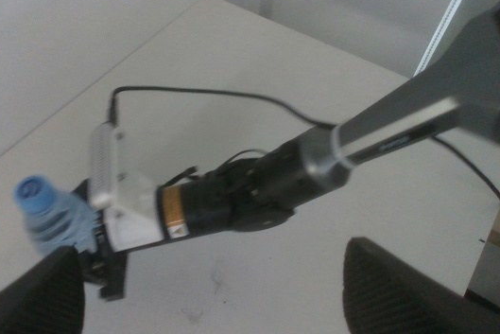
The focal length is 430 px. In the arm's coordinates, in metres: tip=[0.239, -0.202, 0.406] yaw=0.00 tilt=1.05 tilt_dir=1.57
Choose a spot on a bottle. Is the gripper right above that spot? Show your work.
Bottle: at (51, 220)
Going straight down, the gripper lands: below the picture
Offset right in the picture ~ -0.157 m
Offset up in the picture ~ 0.176 m
Picture right, in the arm's axes = (cos(yaw), sin(yaw)) = (cos(0.00), sin(0.00)) = (1.000, 0.000)
Picture up, in the arm's axes = (-sin(yaw), cos(yaw)) = (0.000, 1.000)
Move = offset right * picture right + offset up * picture up = -0.157 * (1.000, 0.000) + 0.176 * (0.000, 1.000) = (-0.157, 0.176) m
Target = tip + move = (0.239, -0.202) + (-0.157, 0.176) = (0.082, -0.026) m
Length of the move = sqrt((-0.157)**2 + 0.176**2) = 0.236 m
Lined up (within 0.02 m)? 0.236 >= 0.02, so no
